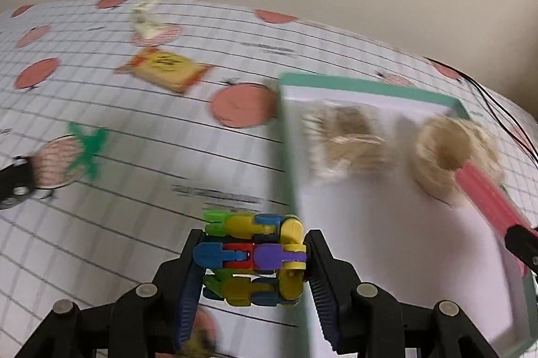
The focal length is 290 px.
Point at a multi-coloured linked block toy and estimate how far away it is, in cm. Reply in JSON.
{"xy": [253, 255], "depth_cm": 9.4}
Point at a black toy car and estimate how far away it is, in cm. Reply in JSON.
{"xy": [11, 186], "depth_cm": 16.9}
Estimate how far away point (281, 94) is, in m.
0.24
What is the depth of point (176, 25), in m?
0.36
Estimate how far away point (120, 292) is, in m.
0.17
